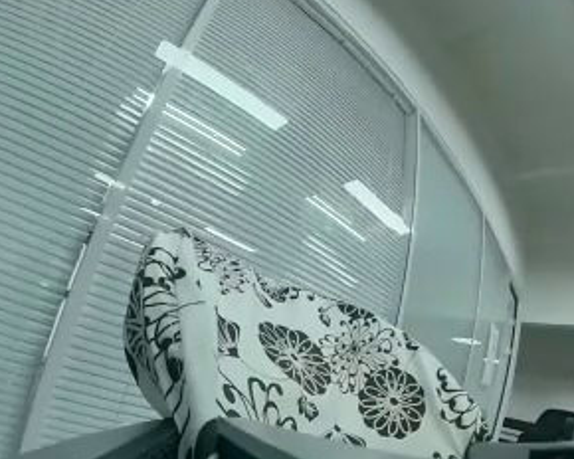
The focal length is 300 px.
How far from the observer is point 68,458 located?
0.159 ft

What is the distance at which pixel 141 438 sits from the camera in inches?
2.70

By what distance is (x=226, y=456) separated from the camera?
0.074 metres

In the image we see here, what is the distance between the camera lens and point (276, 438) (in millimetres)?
80
